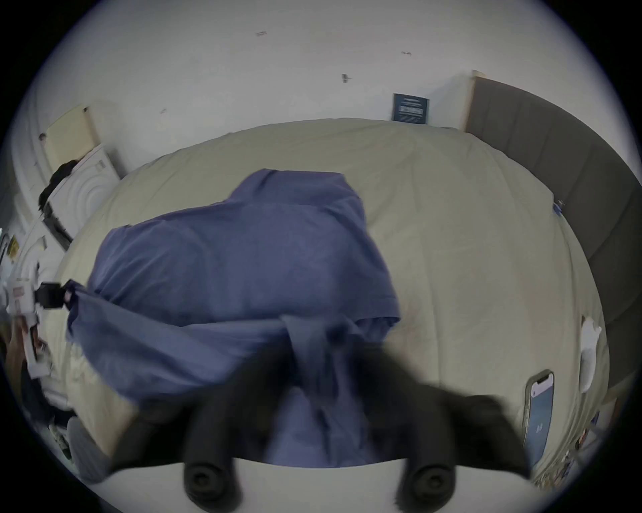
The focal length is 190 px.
[request] Please report the distance between the lens and the point at (330, 94).
[reply] 64.2 centimetres
[request] Please report the distance between the lens and the point at (417, 261).
[reply] 20.6 centimetres
[request] Please report the distance between the lens and the point at (264, 177).
[reply] 27.2 centimetres
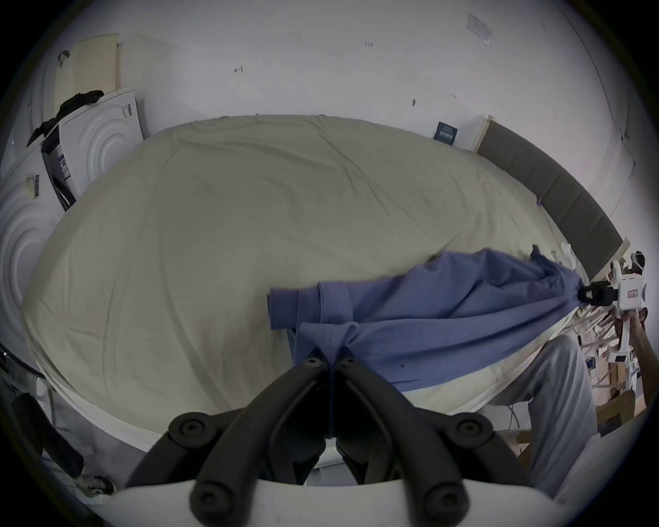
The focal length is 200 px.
[request] Please report the distance between the lens and the point at (368, 102).
[reply] 82.6 centimetres
[request] Please report the distance between the lens and the point at (394, 353).
[reply] 13.9 centimetres
[request] Please report the distance between the lens and the point at (227, 107).
[reply] 72.7 centimetres
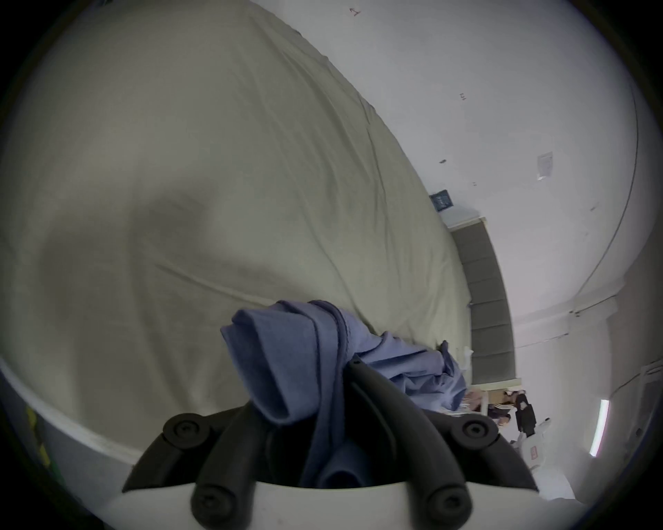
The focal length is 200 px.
[request] Please report the distance between the lens and the point at (371, 128).
[reply] 49.3 centimetres
[request] Please report the distance between the lens and the point at (340, 431).
[reply] 6.7 centimetres
[request] Please report the distance between the lens and the point at (204, 328).
[reply] 11.0 centimetres
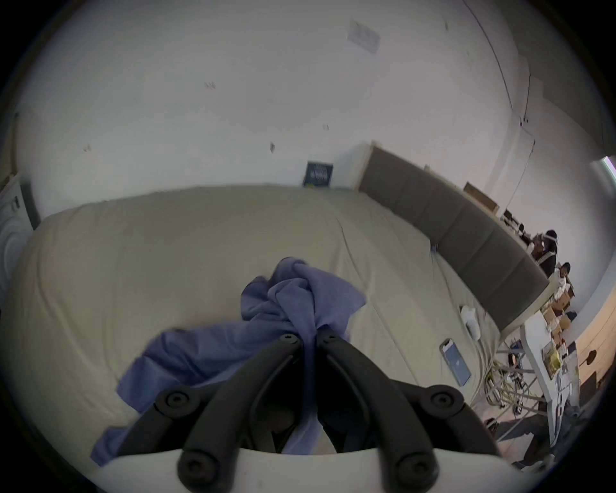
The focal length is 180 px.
[request] Please report the distance between the lens and the point at (171, 118).
[reply] 38.3 centimetres
[request] Please report the distance between the lens and the point at (220, 133).
[reply] 50.1 centimetres
[request] Please report the distance between the lens and the point at (185, 366).
[reply] 18.4 centimetres
